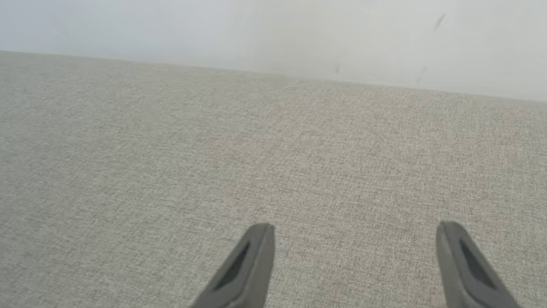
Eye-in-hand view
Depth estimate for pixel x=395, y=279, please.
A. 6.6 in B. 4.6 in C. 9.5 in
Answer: A
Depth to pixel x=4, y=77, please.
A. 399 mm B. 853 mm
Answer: A
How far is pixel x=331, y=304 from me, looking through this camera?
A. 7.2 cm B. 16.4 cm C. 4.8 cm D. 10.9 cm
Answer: B
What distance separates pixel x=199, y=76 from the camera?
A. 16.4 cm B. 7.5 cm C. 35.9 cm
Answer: C
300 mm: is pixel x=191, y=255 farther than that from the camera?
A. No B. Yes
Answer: A
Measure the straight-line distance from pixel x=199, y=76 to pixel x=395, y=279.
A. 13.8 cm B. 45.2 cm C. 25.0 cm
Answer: C
